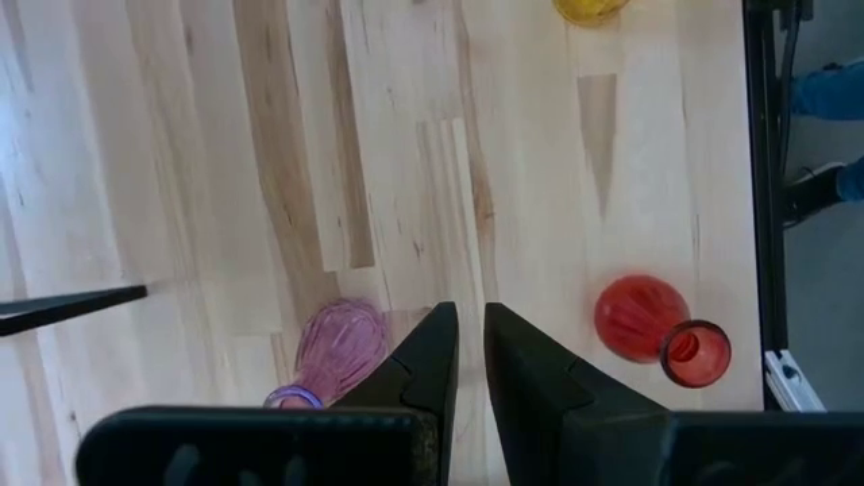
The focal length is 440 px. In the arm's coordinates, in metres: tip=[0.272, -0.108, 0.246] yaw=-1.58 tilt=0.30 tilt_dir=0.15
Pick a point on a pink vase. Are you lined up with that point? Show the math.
Pink vase: at (336, 354)
Going straight down, the gripper lands at: (463, 253)
Error right in the image ≈ -0.105 m
Error up in the image ≈ -0.084 m
Image right, in the arm's axes = (cos(yaw), sin(yaw)) = (cos(-1.58), sin(-1.58)) = (-0.009, -1.000)
Image up, in the arm's axes = (-sin(yaw), cos(yaw)) = (1.000, -0.009)
Move = error right × image right + error up × image up = -0.105 × (-0.009, -1.000) + (-0.084) × (1.000, -0.009) = (-0.083, 0.106) m
Goal = tip + move = (0.272, -0.108) + (-0.083, 0.106) = (0.189, -0.002) m
Distance to move = √((-0.083)² + 0.106²) = 0.135 m
Lined up (within 0.02 m)? 0.135 ≥ 0.02, so no
